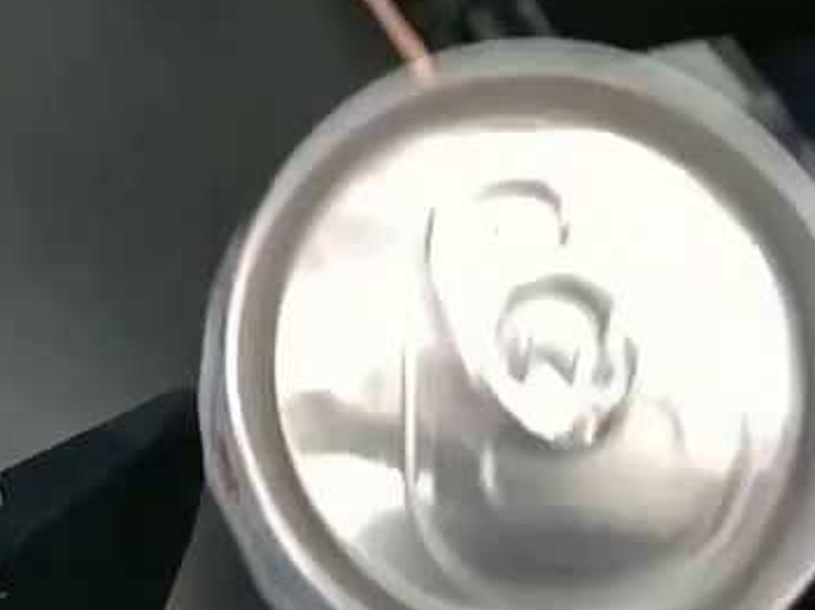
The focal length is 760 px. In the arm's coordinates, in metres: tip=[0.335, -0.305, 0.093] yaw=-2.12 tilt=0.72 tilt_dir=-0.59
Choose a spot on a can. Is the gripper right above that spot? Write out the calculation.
Can: pixel (539, 369)
Going straight down, the gripper lands at: (463, 429)
Gap right in the picture ≈ 0.002 m
Gap up in the picture ≈ -0.002 m
Picture right, in the arm's axes = (cos(yaw), sin(yaw)) = (cos(-2.12), sin(-2.12)) = (-0.522, -0.853)
Picture up, in the arm's axes = (-sin(yaw), cos(yaw)) = (0.853, -0.522)
Move = gap right × picture right + gap up × picture up = 0.002 × (-0.522, -0.853) + (-0.002) × (0.853, -0.522) = (-0.003, -0.001) m
Target = tip + move = (0.335, -0.305) + (-0.003, -0.001) = (0.332, -0.306) m
Distance to move = √((-0.003)² + (-0.001)²) = 0.003 m
Lined up (within 0.02 m)? 0.003 < 0.02, so yes
